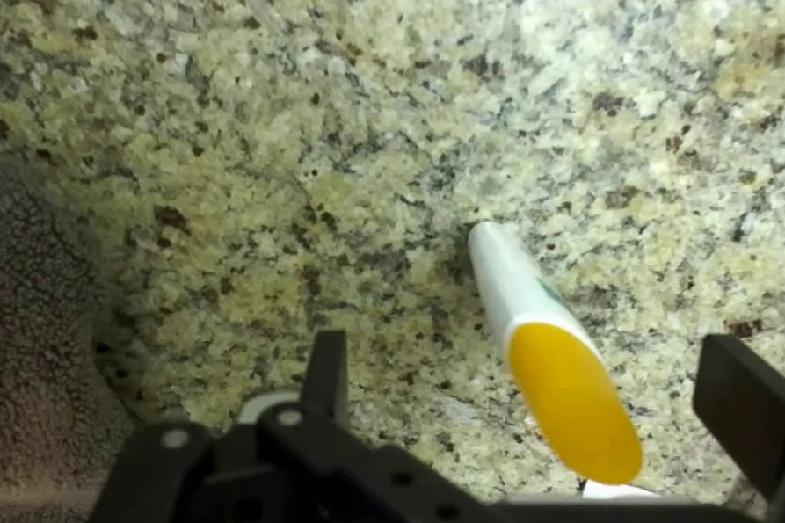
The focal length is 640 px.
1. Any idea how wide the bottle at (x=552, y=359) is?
It's about 2.3 centimeters across.
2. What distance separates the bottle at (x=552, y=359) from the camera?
Roughly 16.2 centimeters.
